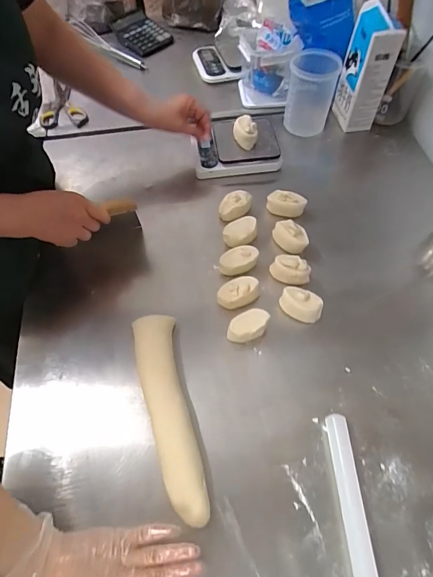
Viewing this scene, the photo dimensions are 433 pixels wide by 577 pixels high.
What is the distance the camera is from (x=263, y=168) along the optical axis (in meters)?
0.749

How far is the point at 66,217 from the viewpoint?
54.0 cm

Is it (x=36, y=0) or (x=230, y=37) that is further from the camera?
(x=230, y=37)

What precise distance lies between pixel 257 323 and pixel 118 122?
0.570 m

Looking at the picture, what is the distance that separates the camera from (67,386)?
2.703 ft

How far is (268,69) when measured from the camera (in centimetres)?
80.1

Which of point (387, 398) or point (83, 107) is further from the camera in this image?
point (83, 107)

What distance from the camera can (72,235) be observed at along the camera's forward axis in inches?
22.16

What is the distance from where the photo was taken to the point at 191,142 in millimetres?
732

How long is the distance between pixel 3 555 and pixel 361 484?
0.400m

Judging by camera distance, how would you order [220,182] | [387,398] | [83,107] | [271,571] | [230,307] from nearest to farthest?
[271,571]
[387,398]
[230,307]
[220,182]
[83,107]

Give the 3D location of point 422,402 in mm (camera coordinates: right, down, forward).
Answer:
(284, 157, 516)

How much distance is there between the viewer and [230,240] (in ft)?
2.122

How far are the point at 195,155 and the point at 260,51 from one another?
0.864 ft

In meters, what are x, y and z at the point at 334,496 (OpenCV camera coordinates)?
(0.146, 0.259, 0.465)

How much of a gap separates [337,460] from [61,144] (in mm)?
813

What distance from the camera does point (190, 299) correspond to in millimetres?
774

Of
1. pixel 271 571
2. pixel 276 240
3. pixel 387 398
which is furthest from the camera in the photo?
pixel 276 240

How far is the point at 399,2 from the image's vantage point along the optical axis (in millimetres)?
705

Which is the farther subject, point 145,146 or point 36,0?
point 145,146

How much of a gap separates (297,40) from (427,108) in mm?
309

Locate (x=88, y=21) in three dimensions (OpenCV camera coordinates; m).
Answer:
(-0.365, -0.760, 1.067)

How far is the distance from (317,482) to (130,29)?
3.853 ft
